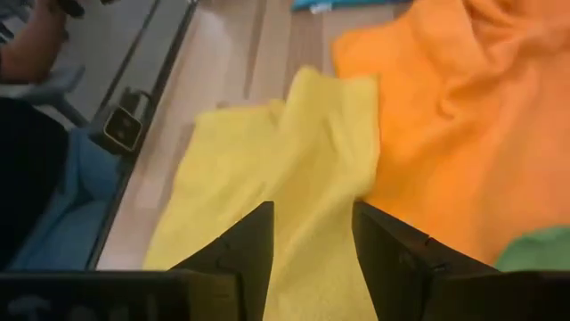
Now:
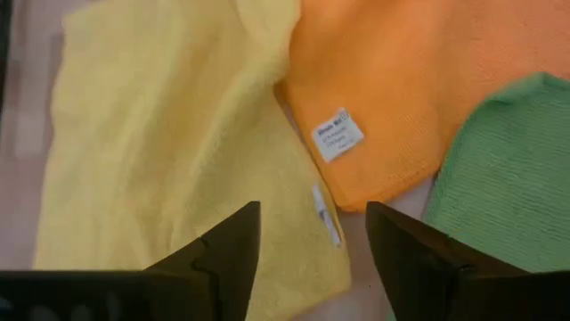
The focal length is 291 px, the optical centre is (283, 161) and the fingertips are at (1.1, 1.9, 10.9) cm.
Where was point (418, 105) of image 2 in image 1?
[465, 227]
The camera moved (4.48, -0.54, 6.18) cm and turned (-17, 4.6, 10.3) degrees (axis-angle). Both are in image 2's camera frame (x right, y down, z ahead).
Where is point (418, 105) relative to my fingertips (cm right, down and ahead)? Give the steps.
Match in image 1: (465, 227)
Lens distortion: small, but the parallax is too slight for a reliable depth
Depth ≈ 15.5 cm
Right of the camera = (x - centre x) × depth / focal length = (418 - 283) × 15.5 / 291 = 7.2 cm
Down from the camera = (y - centre y) × depth / focal length = (105 - 161) × 15.5 / 291 = -3.0 cm
Offset = (right, down, depth) - fingertips = (7.2, -3.0, 15.5) - (1.1, 1.9, 10.9) = (6.1, -4.9, 4.6) cm
If I closed now, would that point be between the fingertips? no
